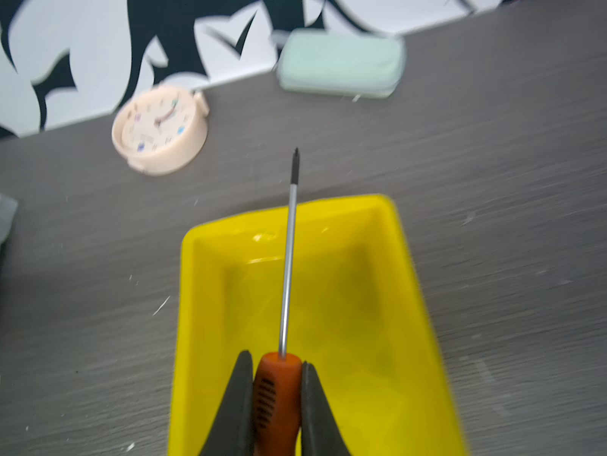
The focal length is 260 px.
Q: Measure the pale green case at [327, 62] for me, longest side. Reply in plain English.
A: Roughly 0.167 meters at its longest.
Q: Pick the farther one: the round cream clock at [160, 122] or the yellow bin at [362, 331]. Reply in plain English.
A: It would be the round cream clock.
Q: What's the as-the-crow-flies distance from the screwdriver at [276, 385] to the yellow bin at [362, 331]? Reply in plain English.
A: Just about 0.177 meters.
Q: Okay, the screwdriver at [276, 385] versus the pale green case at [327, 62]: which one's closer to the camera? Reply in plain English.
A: The screwdriver is nearer.
